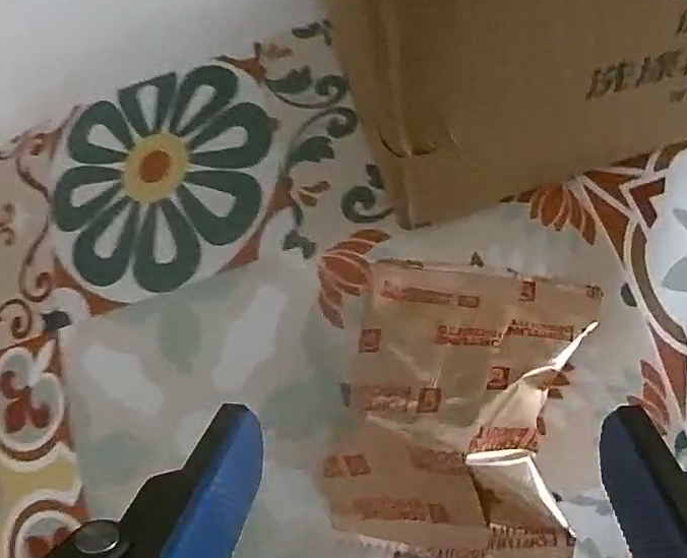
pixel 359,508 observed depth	16.2 centimeters
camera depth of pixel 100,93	24.0 centimeters
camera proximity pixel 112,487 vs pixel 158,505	pixel 158,505
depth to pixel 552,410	17.0 centimeters
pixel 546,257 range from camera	18.7 centimeters
